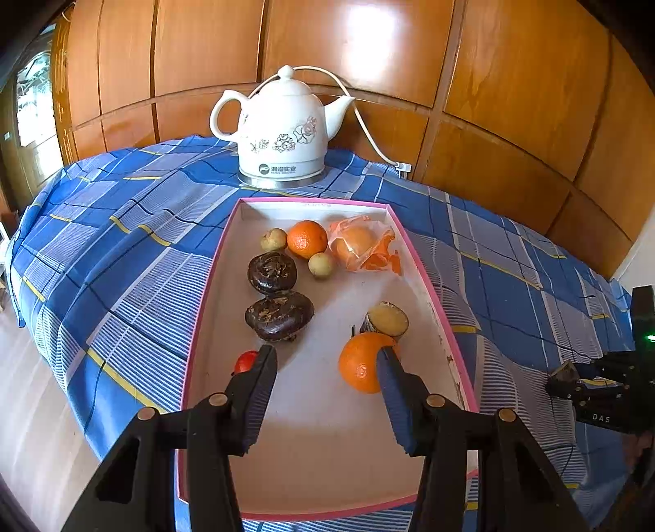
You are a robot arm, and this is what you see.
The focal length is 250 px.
<question>Please identify which of point [336, 387] and point [182, 284] is nearest the camera.</question>
<answer>Point [336, 387].</answer>
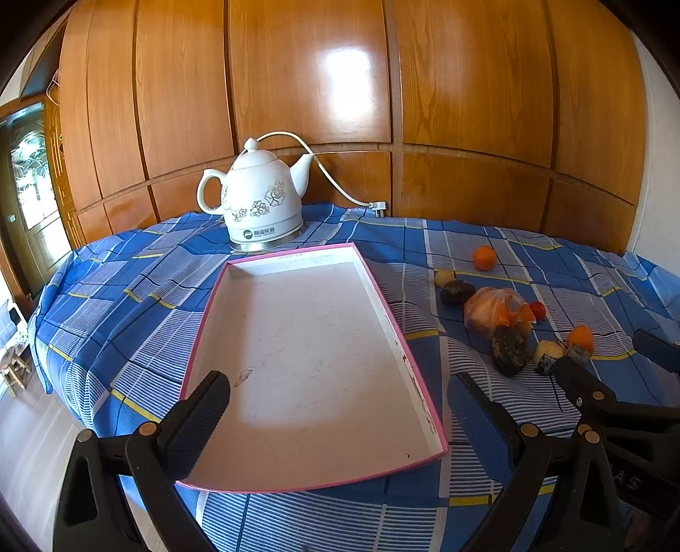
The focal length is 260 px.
<question>Please identify which of point [387, 423] and point [402, 113] is nearest the camera.</question>
<answer>Point [387, 423].</answer>
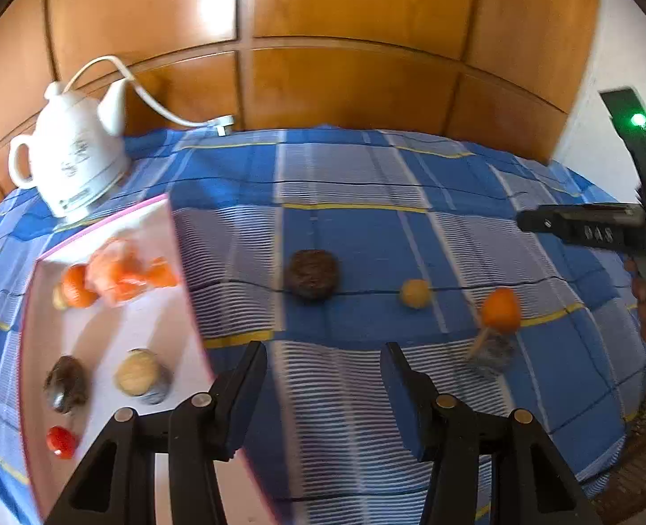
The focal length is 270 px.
<question>Please identify which of point [348, 355] and point [300, 71] is nearest the camera.</question>
<answer>Point [348, 355].</answer>
